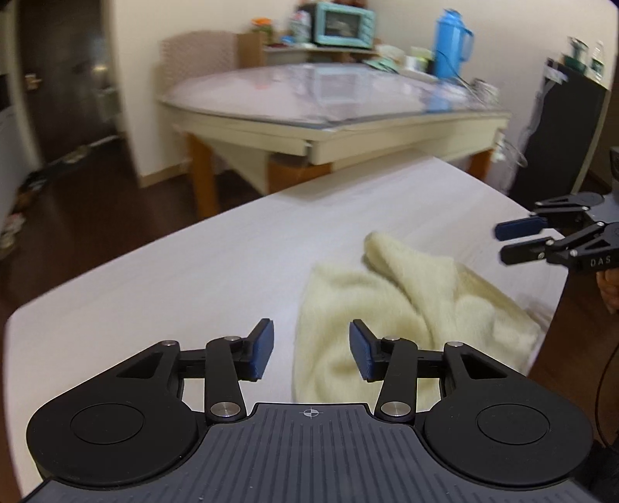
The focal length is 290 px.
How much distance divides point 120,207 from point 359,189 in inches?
65.03

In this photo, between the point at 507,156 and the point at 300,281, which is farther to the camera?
the point at 507,156

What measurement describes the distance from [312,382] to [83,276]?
11.83 inches

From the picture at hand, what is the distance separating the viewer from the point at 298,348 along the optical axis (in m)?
0.236

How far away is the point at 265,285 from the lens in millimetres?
287

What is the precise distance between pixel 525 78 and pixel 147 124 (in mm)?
2017

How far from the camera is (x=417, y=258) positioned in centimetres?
27.4

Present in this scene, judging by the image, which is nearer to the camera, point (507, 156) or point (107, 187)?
point (507, 156)

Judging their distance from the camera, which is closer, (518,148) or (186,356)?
(186,356)

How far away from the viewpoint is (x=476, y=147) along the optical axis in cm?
79.5

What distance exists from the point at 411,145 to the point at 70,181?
8.609 feet

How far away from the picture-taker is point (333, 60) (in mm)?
1559

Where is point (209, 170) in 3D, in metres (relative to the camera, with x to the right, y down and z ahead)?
(-0.364, -0.305, 0.975)

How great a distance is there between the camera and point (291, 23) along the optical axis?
4.656 ft

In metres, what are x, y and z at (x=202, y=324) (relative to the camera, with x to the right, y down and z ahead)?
(-0.099, 0.064, 0.249)

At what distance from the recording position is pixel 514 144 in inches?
37.53

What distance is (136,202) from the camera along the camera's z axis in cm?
153.9

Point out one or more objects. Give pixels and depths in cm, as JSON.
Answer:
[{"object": "towel", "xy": [409, 317], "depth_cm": 23.1}, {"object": "pale wood-grain desk", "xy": [193, 279], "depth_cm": 29.0}]
